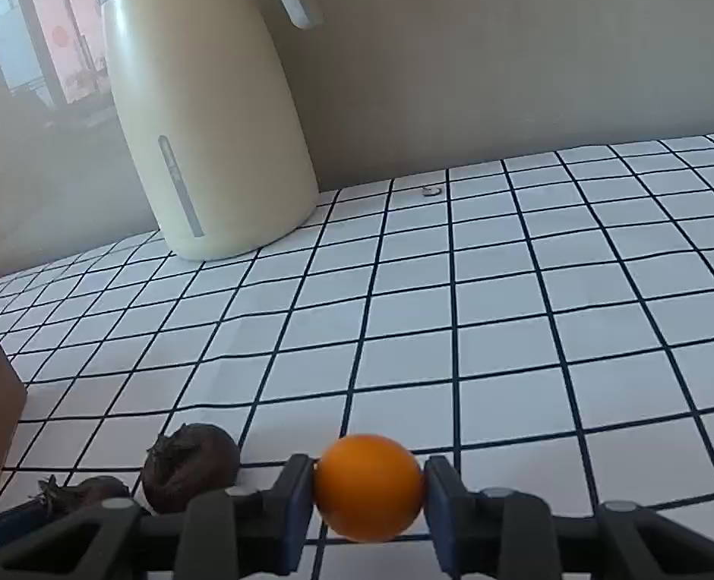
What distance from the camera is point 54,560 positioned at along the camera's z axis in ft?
0.236

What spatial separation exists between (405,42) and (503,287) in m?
0.249

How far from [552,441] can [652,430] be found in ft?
0.125

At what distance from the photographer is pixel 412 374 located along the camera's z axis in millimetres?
247

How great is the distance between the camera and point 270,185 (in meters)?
0.399

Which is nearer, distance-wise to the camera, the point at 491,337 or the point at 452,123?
the point at 491,337

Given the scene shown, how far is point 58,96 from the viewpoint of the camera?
1.592 feet

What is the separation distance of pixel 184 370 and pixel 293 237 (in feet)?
0.494

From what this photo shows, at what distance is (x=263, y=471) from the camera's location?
0.218 m

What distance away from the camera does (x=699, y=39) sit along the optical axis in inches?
15.16

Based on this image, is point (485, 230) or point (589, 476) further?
point (485, 230)

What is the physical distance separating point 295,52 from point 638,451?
0.399m

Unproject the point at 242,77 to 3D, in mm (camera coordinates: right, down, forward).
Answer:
(-79, -147, 367)

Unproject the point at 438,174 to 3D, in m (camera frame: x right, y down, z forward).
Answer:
(0.066, -0.096, 0.458)

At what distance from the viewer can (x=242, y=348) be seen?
0.302 meters

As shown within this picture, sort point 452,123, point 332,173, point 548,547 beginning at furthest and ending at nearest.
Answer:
point 332,173 > point 452,123 > point 548,547

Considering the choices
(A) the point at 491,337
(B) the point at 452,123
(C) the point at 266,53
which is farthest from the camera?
(B) the point at 452,123

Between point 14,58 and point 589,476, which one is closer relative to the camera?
point 589,476

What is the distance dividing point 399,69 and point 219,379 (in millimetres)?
297

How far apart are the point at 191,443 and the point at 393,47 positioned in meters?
0.356

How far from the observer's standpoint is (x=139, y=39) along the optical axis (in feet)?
1.116

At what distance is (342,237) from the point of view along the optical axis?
391 millimetres

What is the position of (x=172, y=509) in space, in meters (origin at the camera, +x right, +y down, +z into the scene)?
(-0.069, 0.080, 0.192)
